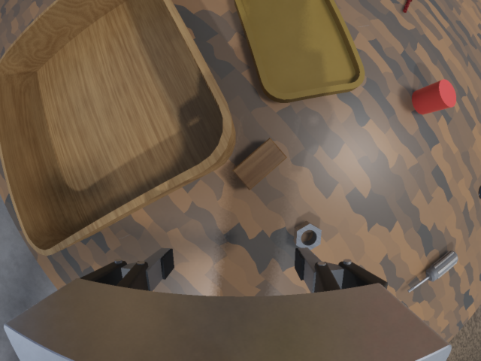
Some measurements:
Must the end effector translate rightward to align with the bolt at (x=407, y=6)? Reply YES or NO.
YES

does the gripper's pointing line pass within 4.8 cm of the block at (x=259, y=164)
Reply YES or NO.
NO

How much should the hand move up or down, in its own frame, to line up with the cylinder at (x=434, y=97) (cm)?
14.4 cm up

What is the depth value of the tray at (x=299, y=48) (cm)?
21.9 cm

Using the camera on my hand, how far up or down is the bin at (x=105, y=116) from where I point (cm)?
12.3 cm up

how much to move the arm left or right and up or down so it lines up with the tray at (x=299, y=48)
Answer in cm.
6.8 cm to the right, 19.4 cm up

Need to align with the screwdriver at (x=439, y=268): what's my horizontal and vertical correction (cm)?
27.1 cm to the right, 6.7 cm down

left/right distance from the fingertips to the bin at (x=105, y=116)
Answer in cm.
15.2 cm to the left

